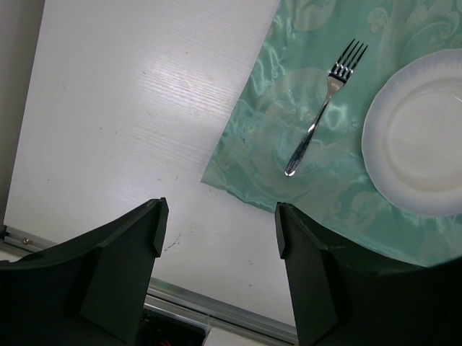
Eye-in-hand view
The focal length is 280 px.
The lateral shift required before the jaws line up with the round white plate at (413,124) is 9.8 inches to the right.
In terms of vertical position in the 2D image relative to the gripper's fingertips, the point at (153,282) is further down.
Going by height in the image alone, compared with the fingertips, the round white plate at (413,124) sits higher.
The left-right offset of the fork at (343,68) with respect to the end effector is 5.9 inches to the right.
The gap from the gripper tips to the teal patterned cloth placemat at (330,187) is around 11.5 inches.
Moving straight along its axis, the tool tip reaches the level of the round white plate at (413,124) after 8.4 inches.
